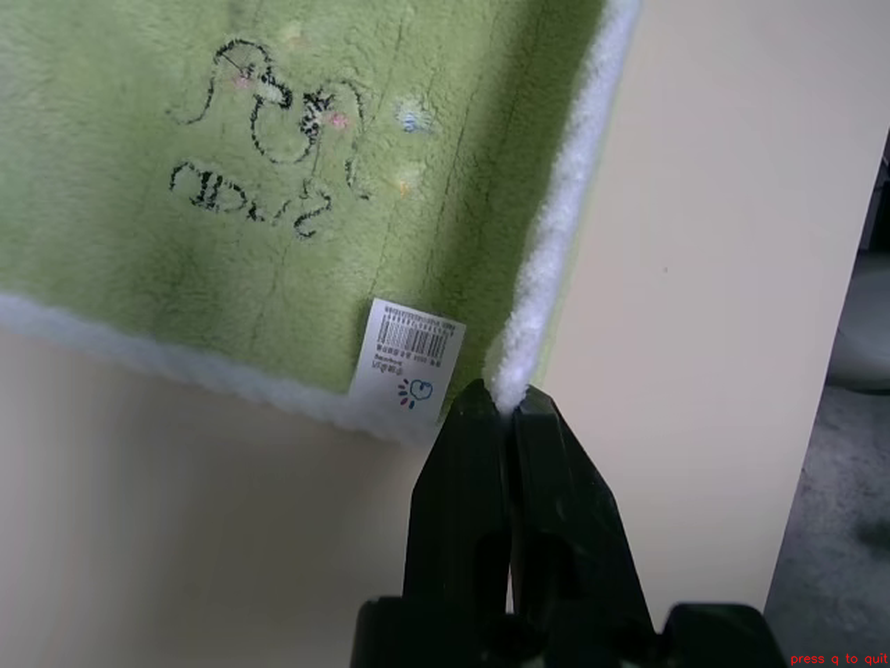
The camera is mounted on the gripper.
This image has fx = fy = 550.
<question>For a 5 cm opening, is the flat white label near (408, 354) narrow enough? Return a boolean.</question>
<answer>True</answer>
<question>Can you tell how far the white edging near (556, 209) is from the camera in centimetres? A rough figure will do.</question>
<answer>11 cm.</answer>
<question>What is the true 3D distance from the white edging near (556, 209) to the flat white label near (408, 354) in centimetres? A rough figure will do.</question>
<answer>5 cm.</answer>
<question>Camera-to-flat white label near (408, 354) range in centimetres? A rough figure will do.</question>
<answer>13 cm.</answer>
